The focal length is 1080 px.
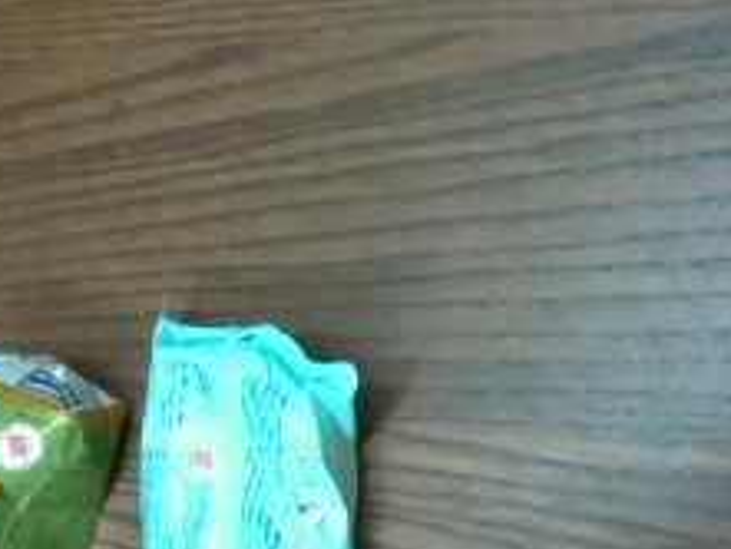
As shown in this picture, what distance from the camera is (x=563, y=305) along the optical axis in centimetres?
31.6

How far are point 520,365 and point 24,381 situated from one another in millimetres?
151

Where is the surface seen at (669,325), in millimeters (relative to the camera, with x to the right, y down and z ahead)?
(83, 15, 306)

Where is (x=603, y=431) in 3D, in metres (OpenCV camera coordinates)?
(0.066, 0.045, 0.307)

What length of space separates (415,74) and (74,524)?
7.14 inches

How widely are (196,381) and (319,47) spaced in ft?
0.38

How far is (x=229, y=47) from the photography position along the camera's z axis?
0.36 metres

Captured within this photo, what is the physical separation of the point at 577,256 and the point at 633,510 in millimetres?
74

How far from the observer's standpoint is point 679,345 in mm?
305

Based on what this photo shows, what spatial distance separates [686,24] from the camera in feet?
1.04

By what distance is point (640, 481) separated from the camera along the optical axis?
30.2 cm

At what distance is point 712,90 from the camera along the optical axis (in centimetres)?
31.2

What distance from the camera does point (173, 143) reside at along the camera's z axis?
364 millimetres

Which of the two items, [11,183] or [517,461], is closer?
[517,461]

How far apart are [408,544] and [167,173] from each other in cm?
14.7

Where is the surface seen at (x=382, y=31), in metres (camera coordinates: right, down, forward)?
(0.004, -0.075, 0.346)

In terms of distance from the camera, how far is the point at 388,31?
0.35m

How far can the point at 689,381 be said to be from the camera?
30.2 centimetres

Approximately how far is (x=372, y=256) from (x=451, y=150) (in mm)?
40
